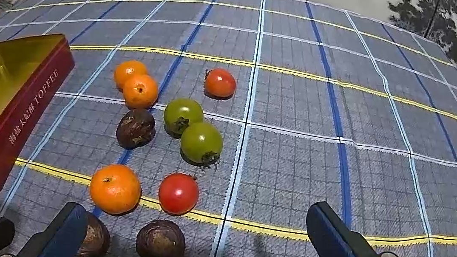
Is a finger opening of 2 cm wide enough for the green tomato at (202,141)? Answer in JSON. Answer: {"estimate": false}
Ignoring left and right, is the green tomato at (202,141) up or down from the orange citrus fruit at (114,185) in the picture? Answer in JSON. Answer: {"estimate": "up"}
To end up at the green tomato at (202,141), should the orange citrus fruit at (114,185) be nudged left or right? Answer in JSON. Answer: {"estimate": "right"}
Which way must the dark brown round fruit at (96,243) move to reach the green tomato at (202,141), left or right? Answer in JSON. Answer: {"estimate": "right"}
